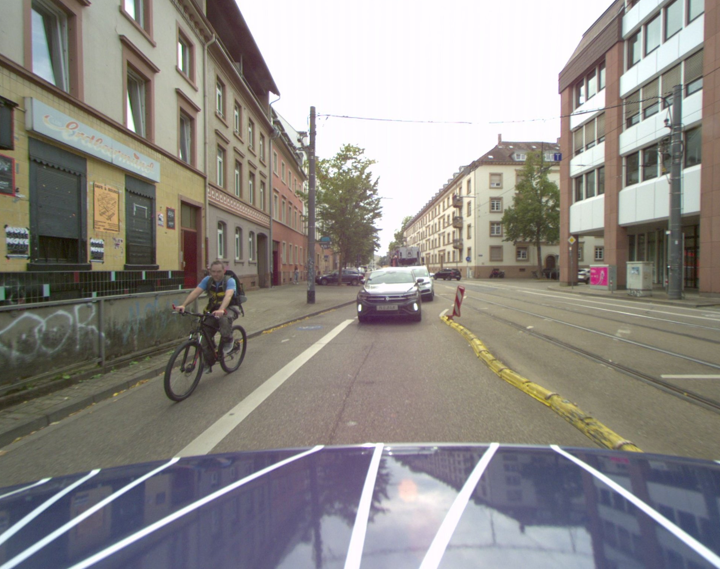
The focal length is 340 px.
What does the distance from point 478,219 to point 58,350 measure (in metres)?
44.2

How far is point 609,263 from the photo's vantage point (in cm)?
1972

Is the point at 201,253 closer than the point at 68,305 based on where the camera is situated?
No

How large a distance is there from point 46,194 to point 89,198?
1047 millimetres

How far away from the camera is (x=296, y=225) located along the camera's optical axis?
112ft

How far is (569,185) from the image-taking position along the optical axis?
2352 cm

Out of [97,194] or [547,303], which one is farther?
[547,303]

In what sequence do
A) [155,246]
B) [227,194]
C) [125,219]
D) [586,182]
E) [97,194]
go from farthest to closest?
[586,182] > [227,194] > [155,246] > [125,219] > [97,194]

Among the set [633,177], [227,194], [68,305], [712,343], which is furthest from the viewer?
[633,177]

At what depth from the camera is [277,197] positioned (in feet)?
86.6

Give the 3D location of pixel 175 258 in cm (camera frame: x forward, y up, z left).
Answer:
(1254, 93, 651)

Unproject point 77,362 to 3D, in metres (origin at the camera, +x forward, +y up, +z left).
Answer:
(4.64, -1.00, 3.60)

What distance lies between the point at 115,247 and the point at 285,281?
64.8 feet

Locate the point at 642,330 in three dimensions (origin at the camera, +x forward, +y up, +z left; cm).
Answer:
(815, -116, -714)

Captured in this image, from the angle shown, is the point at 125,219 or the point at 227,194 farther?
the point at 227,194

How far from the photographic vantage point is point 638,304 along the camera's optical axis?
1418cm

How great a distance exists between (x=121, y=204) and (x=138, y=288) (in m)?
2.45

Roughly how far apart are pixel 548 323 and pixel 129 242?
39.9ft

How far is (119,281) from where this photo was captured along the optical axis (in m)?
9.64

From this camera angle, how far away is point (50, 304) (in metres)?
7.80

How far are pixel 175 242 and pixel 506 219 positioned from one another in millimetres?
34884

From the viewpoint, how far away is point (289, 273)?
30635 mm

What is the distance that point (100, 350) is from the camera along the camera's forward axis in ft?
16.3
